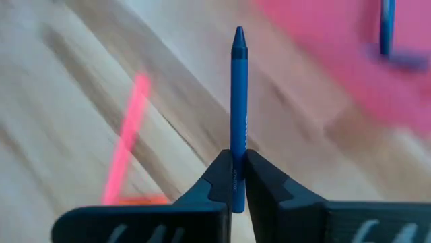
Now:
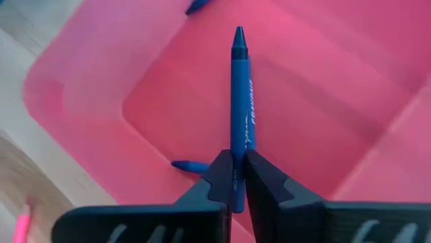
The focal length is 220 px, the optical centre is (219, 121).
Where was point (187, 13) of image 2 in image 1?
out of view
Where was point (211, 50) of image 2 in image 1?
out of view
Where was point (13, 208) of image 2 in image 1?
[130, 70]
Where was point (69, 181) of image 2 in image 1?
[187, 49]
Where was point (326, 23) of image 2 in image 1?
out of view
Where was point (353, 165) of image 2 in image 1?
out of view
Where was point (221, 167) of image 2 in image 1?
on the gripper
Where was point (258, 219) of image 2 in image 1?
on the gripper
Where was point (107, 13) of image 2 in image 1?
out of view
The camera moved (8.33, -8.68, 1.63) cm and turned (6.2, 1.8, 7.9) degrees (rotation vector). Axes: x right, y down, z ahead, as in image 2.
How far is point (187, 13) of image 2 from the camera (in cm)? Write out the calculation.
In image 1: out of view, so can't triangulate
Estimated depth ≈ 17.8 cm
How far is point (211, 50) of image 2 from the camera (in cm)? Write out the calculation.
In image 1: out of view, so can't triangulate
Estimated depth ≈ 17.3 cm
